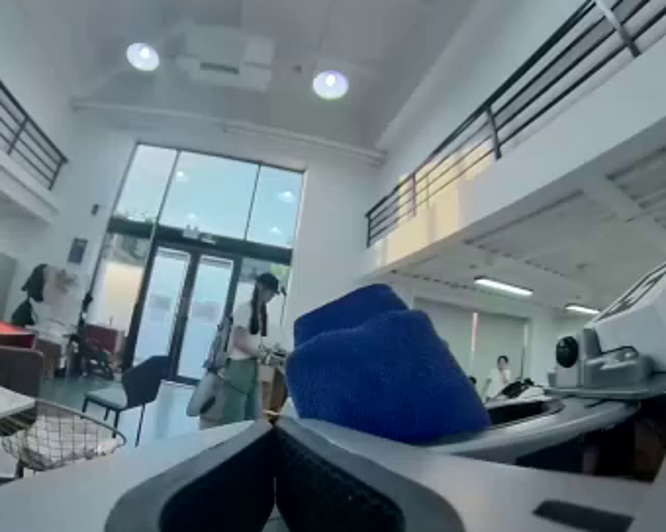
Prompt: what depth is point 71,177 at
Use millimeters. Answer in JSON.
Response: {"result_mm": 4103}

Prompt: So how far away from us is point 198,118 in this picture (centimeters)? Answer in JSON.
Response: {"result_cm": 468.8}

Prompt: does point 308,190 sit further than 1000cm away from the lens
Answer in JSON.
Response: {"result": false}

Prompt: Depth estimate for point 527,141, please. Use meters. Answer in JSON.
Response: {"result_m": 2.194}

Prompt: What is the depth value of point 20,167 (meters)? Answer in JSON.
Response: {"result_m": 2.746}

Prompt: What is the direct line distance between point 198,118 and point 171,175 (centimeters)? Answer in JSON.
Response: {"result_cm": 120.9}

